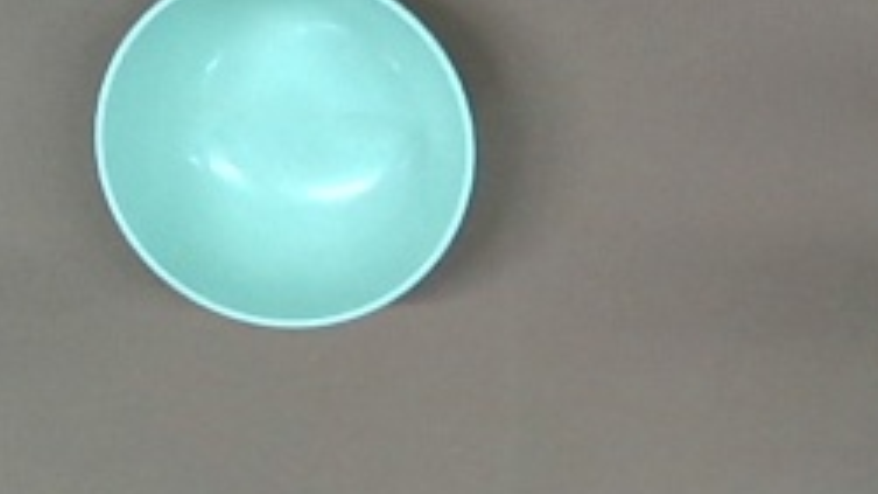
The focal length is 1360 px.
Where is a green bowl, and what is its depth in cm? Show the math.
Pixel: (288, 141)
Endpoints: (96, 145), (473, 145)
Span in pixels = 473 - 96 = 377 px
Real span ≈ 13.7 cm
Distance = focal length · real span / span in pixels = 1360 · 13.7 / 377 = 49.4 cm
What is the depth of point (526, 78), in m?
0.528
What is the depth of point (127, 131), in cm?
49.7
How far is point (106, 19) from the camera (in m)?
0.527
